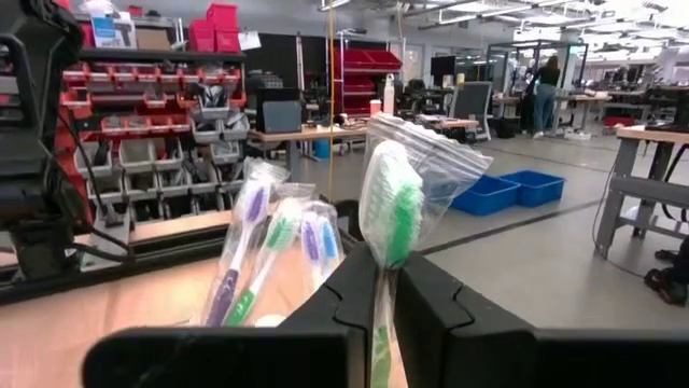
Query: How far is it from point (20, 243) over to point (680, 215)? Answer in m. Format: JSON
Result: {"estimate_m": 3.20}
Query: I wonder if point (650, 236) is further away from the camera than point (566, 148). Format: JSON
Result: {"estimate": false}
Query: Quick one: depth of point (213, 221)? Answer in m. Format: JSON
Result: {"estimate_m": 0.60}
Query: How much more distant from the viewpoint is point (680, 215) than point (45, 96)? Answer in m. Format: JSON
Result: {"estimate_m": 1.85}
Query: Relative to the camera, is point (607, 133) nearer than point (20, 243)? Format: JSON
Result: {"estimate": false}
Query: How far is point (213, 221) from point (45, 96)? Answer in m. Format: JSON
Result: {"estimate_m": 0.28}
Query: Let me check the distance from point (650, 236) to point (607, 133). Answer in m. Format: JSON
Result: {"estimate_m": 3.69}
